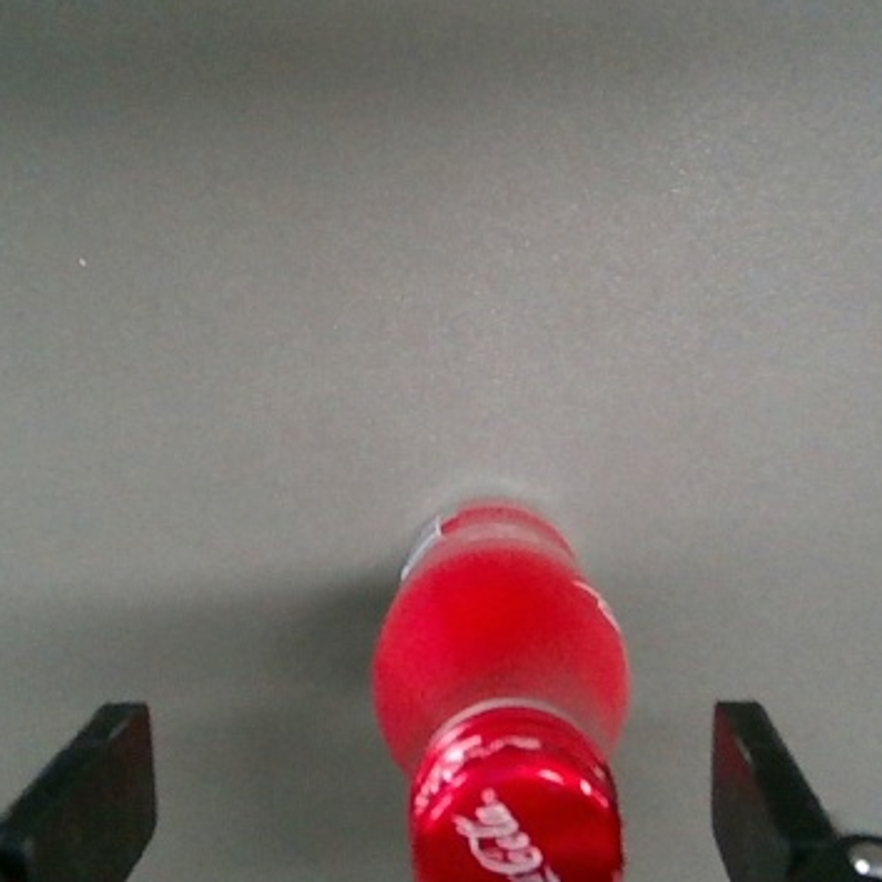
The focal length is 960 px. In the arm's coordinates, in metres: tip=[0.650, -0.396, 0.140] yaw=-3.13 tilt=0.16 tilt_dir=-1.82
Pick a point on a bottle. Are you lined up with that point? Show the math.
Bottle: pixel (504, 751)
Spot straight below the gripper: (421, 719)
Offset right in the picture: about 0.011 m
Offset up in the picture: about 0.010 m (measured in the arm's xy plane; from this camera angle, the point appears below the landing spot)
Picture right, in the arm's axes = (cos(yaw), sin(yaw)) = (cos(-3.13), sin(-3.13)) = (-1.000, -0.012)
Picture up, in the arm's axes = (-sin(yaw), cos(yaw)) = (0.012, -1.000)
Move = offset right * picture right + offset up * picture up = 0.011 * (-1.000, -0.012) + 0.010 * (0.012, -1.000) = (-0.011, -0.010) m
New position = tip + move = (0.650, -0.396) + (-0.011, -0.010) = (0.639, -0.406) m
Length of the move = sqrt((-0.011)^2 + (-0.010)^2) = 0.015 m
Lined up (within 0.02 m)? 0.015 < 0.02, so yes
